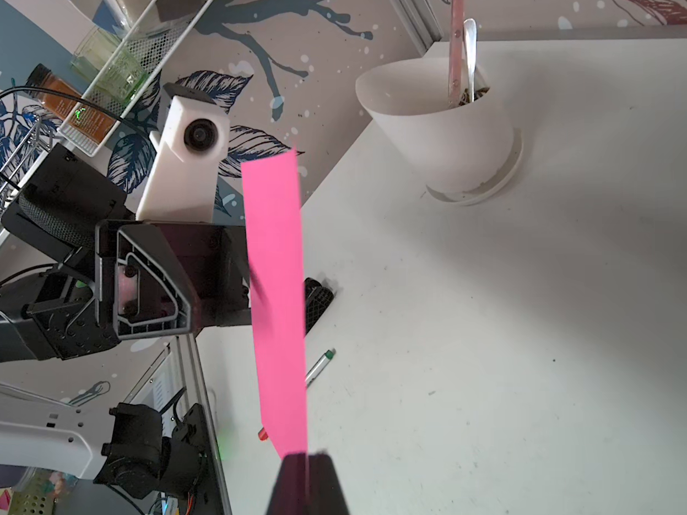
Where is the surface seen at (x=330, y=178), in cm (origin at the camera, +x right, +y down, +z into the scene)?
(-2.8, -13.7, 69.5)

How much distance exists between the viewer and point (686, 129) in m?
0.368

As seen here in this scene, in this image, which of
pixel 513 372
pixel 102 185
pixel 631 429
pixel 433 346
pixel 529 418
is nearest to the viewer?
pixel 102 185

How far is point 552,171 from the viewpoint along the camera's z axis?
426 millimetres

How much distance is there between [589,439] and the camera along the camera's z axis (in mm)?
295

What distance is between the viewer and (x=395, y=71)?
1.429ft

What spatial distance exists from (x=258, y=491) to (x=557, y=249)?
420 mm

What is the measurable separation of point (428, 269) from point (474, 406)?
0.157m

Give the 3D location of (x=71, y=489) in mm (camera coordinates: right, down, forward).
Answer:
(-572, 456, 716)

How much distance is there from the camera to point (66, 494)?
28.38 inches

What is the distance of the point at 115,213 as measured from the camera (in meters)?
0.253

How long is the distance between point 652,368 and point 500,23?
0.539m

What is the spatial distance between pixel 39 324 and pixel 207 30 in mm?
508

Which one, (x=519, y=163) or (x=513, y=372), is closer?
(x=513, y=372)

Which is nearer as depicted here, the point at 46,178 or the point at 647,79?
the point at 46,178

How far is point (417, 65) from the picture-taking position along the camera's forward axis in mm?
441

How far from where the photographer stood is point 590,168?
1.320 ft

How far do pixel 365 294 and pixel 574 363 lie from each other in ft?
0.787

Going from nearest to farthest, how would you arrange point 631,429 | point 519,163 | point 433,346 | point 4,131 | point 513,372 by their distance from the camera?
point 631,429, point 513,372, point 433,346, point 519,163, point 4,131

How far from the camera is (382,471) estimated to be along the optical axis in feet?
1.217

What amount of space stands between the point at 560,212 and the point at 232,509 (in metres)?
0.495

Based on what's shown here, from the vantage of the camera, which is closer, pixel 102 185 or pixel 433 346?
pixel 102 185

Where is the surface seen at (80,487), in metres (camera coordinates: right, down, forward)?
(-0.541, 0.441, 0.701)
